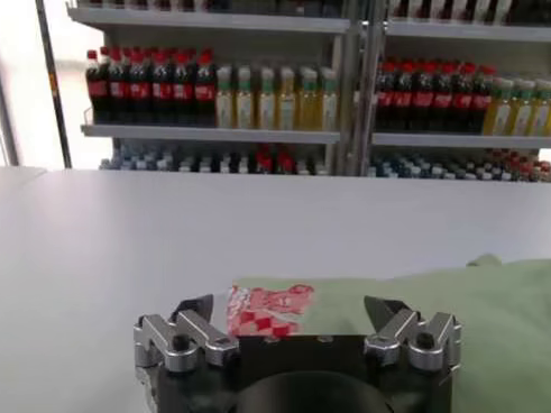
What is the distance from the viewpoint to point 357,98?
1.17m

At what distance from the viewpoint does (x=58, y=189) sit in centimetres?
51.8

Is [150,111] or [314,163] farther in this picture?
[314,163]

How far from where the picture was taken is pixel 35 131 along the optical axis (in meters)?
1.86

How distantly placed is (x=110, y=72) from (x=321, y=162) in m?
0.81

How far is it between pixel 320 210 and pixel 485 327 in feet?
0.81

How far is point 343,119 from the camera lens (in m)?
1.26

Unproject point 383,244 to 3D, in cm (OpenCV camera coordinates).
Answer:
(12.0, 4.2, 41.4)

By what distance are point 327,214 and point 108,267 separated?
266 mm

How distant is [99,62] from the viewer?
1.20 metres

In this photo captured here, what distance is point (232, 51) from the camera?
149.2 centimetres

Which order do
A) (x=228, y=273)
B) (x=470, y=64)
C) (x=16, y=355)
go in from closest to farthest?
(x=16, y=355) < (x=228, y=273) < (x=470, y=64)

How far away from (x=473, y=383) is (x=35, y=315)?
32.0cm

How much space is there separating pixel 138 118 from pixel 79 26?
0.71m

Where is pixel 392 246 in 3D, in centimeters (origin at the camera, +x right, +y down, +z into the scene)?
(12.8, 4.4, 41.0)

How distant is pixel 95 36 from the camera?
1603 millimetres

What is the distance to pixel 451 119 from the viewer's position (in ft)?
4.36

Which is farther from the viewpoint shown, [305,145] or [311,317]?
[305,145]

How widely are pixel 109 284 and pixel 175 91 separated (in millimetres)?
1022

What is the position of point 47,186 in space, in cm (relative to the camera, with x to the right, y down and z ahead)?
(-32.7, -2.8, 52.1)

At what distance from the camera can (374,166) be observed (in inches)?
58.57

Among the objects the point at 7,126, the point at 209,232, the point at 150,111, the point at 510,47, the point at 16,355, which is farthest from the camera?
the point at 7,126

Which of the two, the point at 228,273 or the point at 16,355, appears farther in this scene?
the point at 228,273
